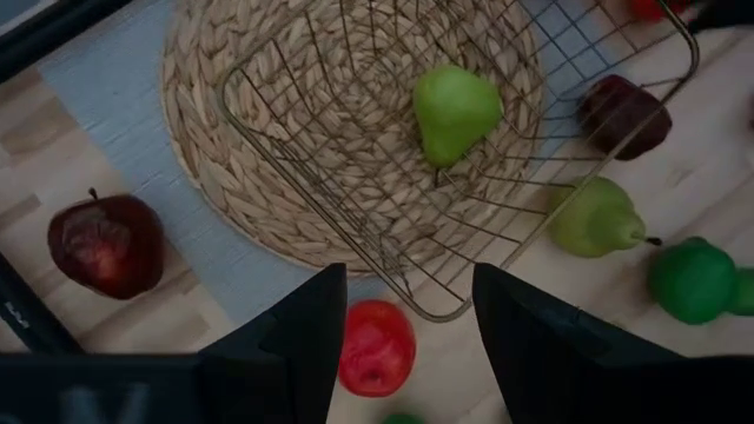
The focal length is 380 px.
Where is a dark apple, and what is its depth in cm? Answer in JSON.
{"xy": [106, 240], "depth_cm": 28.9}
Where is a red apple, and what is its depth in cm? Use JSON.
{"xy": [377, 346], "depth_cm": 31.8}
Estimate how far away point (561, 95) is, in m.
0.410
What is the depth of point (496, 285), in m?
0.089
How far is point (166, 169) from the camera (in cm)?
36.0
